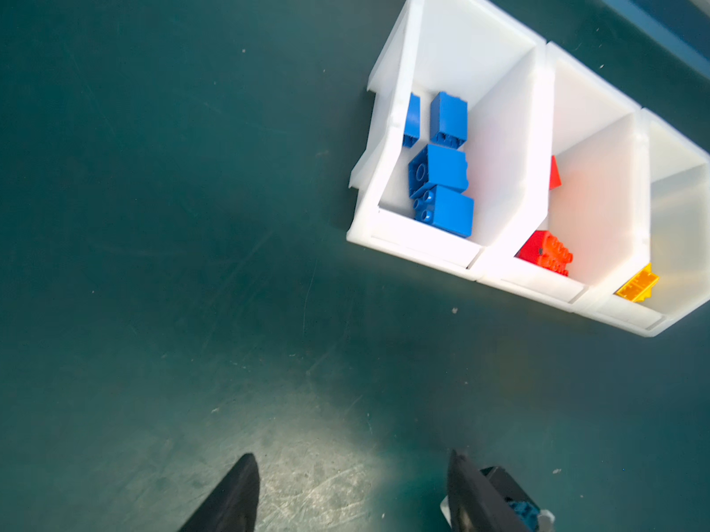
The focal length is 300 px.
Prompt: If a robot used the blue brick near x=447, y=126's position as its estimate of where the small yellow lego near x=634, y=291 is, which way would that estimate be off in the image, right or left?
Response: left

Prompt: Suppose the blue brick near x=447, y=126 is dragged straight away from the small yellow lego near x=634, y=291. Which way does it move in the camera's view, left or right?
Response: left

